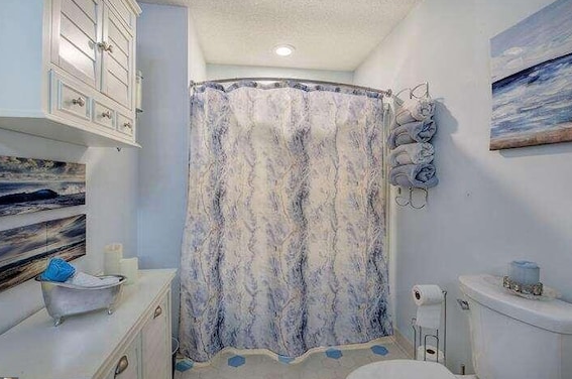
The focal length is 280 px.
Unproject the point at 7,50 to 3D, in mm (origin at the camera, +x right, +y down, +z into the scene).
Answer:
(-743, -370, 708)

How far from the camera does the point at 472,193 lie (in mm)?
1413

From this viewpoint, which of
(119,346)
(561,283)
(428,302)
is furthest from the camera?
(428,302)

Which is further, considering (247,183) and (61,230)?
(247,183)

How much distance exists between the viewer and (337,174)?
6.25ft

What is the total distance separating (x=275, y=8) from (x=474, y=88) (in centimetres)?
130

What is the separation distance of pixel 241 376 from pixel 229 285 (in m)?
0.53

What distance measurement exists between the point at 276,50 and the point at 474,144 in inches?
68.4

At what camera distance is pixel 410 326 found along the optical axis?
193 centimetres

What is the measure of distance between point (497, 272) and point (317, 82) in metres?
1.43

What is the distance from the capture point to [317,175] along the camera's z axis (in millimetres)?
1880

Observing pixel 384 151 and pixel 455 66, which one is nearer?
pixel 455 66

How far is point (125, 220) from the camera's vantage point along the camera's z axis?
166cm

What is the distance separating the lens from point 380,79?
2.31m

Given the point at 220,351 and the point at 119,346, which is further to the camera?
the point at 220,351

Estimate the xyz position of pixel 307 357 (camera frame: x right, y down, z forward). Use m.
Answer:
(0.14, 1.12, 1.88)

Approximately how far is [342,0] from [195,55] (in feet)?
3.71

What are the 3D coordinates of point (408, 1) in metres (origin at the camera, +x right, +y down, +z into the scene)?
(0.78, -1.20, 1.77)

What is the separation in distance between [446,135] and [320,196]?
2.69 feet

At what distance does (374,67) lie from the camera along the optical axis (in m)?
2.41

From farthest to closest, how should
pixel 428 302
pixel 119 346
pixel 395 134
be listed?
pixel 395 134
pixel 428 302
pixel 119 346

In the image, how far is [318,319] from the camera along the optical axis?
1.94 metres

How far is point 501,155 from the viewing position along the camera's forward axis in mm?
1243
